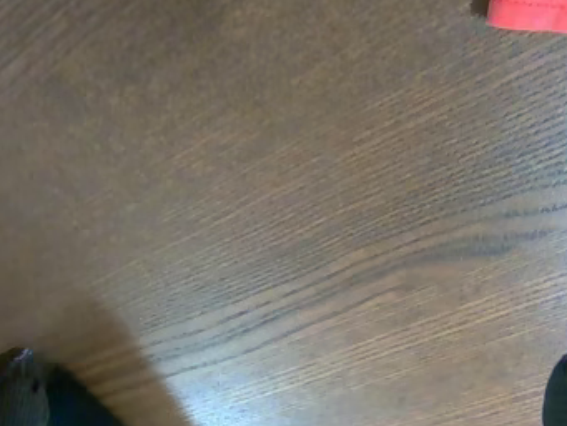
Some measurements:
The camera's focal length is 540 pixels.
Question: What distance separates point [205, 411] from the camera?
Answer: 30.9 cm.

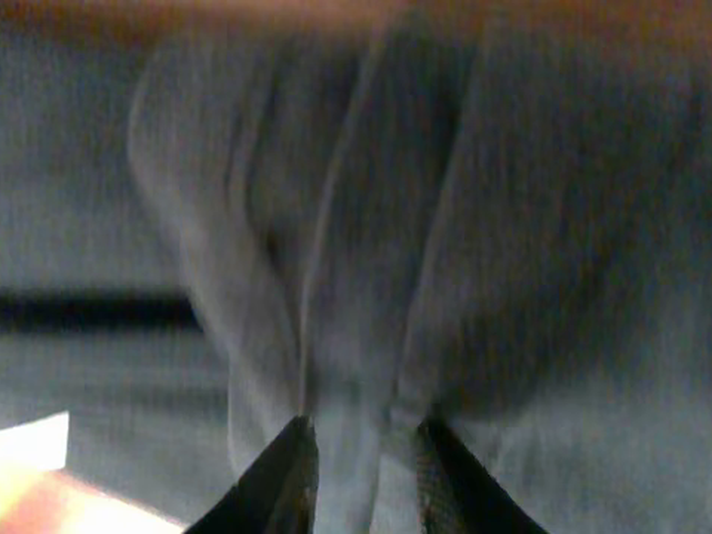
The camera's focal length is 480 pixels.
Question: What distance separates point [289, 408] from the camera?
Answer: 11.0 cm.

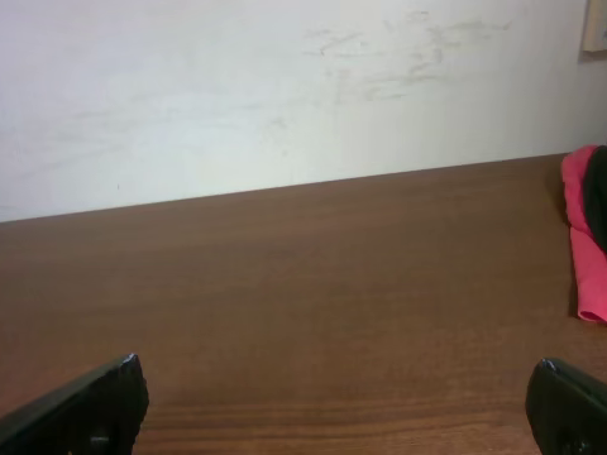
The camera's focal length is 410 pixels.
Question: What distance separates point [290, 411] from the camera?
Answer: 28.9 cm.

